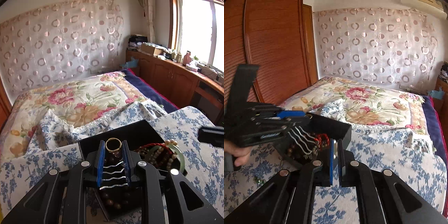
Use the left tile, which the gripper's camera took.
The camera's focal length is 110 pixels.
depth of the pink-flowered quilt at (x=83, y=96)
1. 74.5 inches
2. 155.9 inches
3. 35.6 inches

3.

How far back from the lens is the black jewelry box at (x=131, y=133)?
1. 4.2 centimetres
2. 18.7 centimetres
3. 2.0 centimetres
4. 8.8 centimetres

2.

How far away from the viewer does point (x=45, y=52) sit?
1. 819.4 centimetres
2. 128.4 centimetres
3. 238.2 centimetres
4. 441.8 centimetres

2.

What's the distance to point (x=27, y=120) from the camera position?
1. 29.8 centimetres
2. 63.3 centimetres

2.

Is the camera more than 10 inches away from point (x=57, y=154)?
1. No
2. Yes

1.

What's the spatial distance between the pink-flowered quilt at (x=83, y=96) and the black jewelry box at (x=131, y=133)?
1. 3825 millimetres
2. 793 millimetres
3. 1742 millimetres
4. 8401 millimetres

2.

